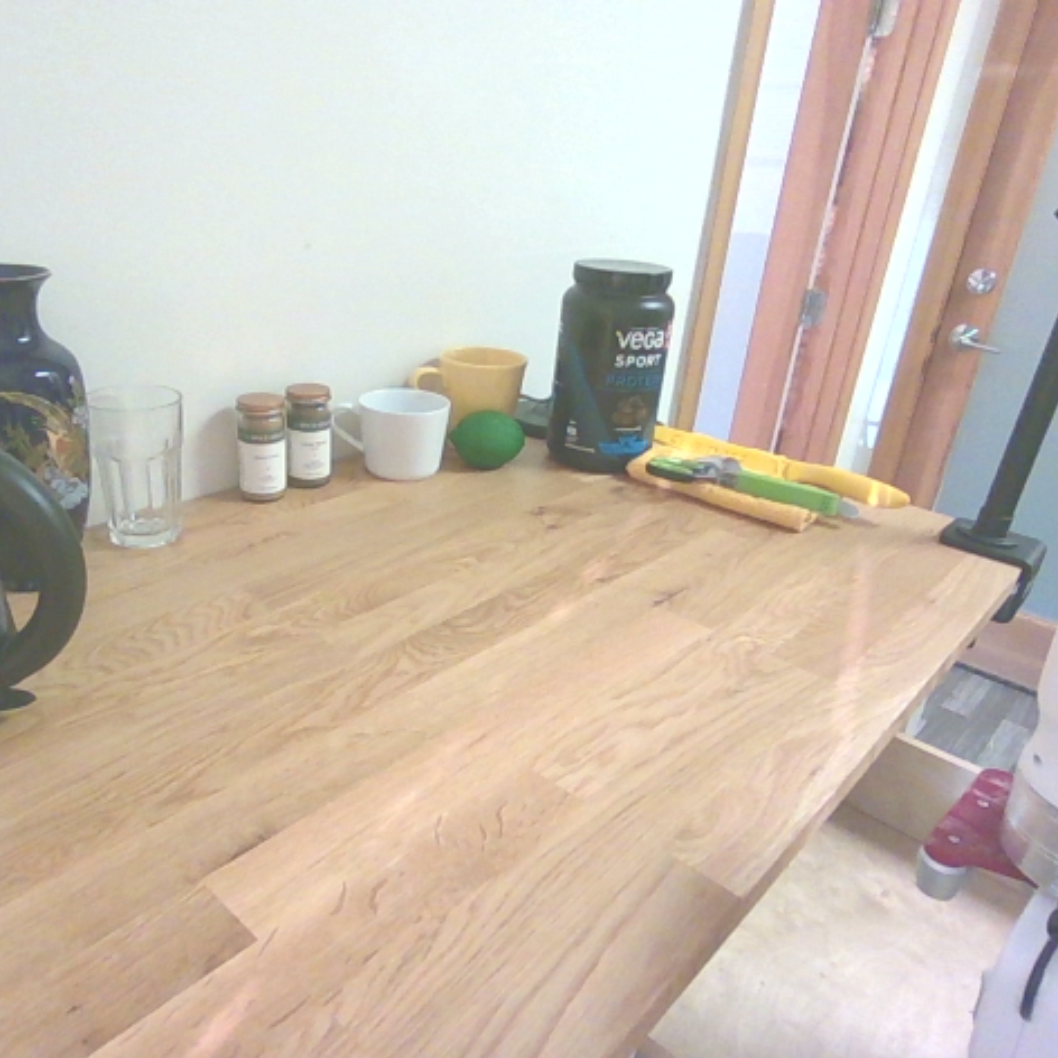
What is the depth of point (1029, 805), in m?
0.436
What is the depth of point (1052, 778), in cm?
42.3
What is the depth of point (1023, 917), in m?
0.422
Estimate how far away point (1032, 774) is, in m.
0.435
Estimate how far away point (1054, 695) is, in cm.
41.7
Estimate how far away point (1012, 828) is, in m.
0.451
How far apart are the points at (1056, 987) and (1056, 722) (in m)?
0.118
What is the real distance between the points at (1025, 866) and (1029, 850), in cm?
1.0
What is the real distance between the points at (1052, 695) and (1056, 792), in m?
0.047
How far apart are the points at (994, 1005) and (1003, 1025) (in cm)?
0.9
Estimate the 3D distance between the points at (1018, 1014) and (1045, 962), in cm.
3.5
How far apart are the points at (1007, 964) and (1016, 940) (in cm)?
1.3
